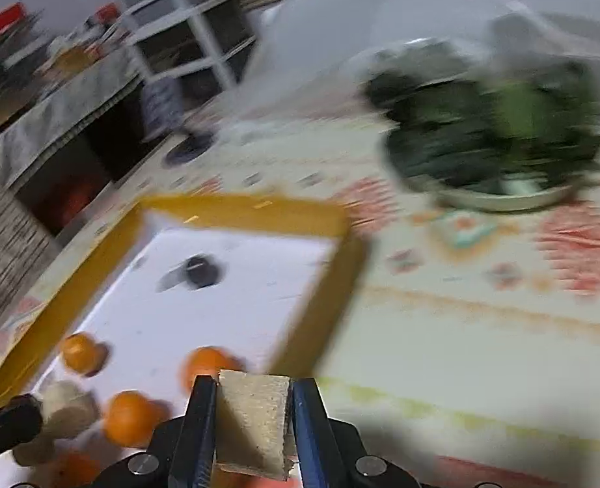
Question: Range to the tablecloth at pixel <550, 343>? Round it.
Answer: Close to 19 cm.

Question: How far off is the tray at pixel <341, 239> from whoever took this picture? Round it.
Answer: Somewhere near 24 cm.

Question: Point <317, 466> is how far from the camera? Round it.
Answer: I'd estimate 8 cm.

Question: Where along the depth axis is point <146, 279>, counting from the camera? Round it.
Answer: I'd say 34 cm.

